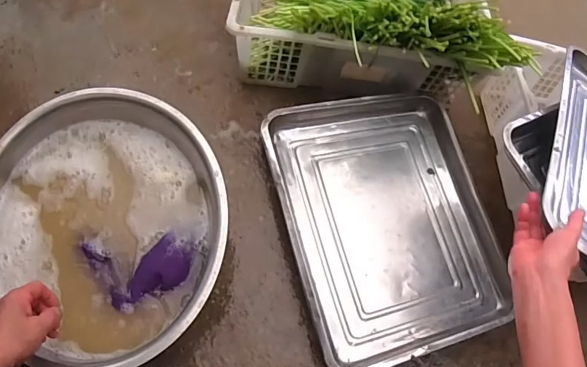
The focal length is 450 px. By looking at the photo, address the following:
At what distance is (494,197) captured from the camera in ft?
2.450

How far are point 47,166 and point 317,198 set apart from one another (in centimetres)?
43.5

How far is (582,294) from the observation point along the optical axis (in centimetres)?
67.5

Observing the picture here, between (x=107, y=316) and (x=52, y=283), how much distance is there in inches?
3.77

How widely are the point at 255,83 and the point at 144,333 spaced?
0.457 metres

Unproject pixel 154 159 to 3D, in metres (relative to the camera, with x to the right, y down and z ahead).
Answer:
(-0.210, -0.037, 0.647)

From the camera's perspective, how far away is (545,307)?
37.1cm

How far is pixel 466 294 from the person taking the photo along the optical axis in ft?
2.182

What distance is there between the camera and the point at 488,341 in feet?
2.126

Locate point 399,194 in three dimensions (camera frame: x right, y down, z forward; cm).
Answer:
(17.6, 1.9, 72.9)

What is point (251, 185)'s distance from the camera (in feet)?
2.340

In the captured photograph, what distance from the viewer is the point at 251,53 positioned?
0.717 meters

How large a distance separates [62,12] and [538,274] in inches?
37.48

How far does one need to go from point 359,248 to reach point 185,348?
11.99 inches

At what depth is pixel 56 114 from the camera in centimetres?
63.5

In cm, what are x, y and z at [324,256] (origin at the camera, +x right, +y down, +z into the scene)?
(4.5, 11.0, 66.8)

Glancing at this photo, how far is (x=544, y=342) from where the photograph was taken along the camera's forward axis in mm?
352

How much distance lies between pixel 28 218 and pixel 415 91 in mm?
674

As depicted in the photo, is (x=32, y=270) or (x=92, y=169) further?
(x=92, y=169)
